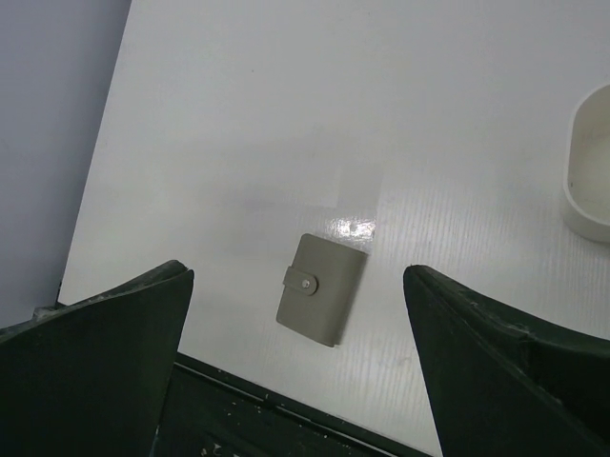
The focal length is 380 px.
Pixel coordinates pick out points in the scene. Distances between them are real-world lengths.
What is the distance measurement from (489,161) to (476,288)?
0.405 feet

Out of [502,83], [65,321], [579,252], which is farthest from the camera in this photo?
[502,83]

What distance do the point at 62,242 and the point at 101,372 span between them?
0.775 metres

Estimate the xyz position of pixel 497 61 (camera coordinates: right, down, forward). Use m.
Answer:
(0.191, -0.171, 0.368)

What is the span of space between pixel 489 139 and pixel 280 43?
12.48 inches

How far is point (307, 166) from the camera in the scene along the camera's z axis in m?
0.449

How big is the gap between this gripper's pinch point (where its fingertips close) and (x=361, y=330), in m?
0.255

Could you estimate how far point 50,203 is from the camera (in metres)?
0.689

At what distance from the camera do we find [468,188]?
1.174 ft

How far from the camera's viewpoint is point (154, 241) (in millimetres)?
557

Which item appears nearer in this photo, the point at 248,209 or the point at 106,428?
the point at 106,428

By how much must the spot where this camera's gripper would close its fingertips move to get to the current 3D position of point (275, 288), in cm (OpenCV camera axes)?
(-3.6, 5.4, 28.9)

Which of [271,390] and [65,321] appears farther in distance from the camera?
[271,390]

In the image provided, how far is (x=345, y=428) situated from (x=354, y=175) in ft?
0.886

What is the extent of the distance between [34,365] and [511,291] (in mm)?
350

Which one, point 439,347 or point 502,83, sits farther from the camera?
point 502,83

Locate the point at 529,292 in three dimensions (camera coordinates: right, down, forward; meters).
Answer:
(0.193, 0.056, 0.319)

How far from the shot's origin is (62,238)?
2.346 feet

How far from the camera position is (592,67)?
329 mm

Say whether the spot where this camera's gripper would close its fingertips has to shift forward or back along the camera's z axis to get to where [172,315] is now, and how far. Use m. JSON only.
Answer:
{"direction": "back", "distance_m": 0.023}

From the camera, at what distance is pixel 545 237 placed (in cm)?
32.0

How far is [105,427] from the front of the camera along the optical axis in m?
0.083

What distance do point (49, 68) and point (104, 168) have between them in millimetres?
215

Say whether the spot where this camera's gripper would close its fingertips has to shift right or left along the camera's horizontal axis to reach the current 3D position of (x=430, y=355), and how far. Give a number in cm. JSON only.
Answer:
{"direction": "right", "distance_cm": 4.2}

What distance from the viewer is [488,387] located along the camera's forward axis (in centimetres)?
8.3

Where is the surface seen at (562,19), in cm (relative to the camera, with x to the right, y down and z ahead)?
(24.3, -20.2, 34.7)

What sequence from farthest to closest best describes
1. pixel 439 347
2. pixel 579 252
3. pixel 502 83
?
pixel 502 83 > pixel 579 252 > pixel 439 347
